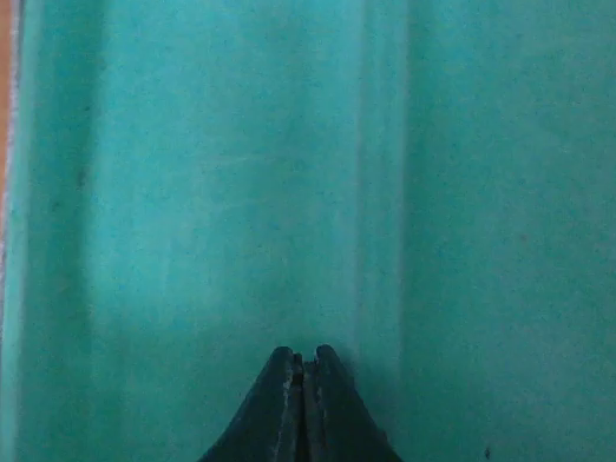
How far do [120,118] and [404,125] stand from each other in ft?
0.198

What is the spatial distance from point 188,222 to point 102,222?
0.055ft

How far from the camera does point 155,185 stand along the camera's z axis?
9.3cm

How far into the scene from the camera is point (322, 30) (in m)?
0.100

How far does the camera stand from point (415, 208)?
103 mm

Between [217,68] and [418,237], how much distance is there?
5.6 centimetres

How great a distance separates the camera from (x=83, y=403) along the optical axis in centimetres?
8.8

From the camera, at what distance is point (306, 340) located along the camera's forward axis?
99mm

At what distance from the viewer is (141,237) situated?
0.092 m

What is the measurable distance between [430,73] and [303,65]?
0.093 feet

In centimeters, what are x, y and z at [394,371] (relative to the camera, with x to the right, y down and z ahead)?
(1.9, 3.1, 10.3)

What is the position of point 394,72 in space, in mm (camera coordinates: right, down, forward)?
(19, -36, 103)

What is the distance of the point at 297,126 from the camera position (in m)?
0.099

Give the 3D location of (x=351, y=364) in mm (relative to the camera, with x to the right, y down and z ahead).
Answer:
(9, 29, 101)

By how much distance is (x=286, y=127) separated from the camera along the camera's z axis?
99 mm

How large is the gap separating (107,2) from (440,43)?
71mm

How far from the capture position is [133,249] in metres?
0.092

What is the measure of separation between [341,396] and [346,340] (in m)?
0.029
